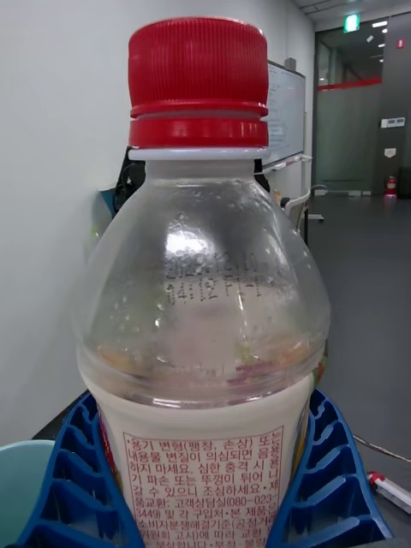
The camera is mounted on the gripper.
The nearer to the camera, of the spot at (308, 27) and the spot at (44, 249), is the spot at (44, 249).
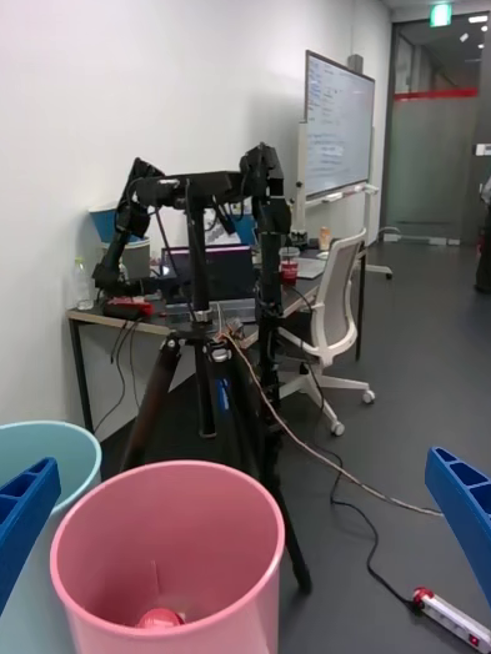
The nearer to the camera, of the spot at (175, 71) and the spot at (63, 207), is the spot at (63, 207).
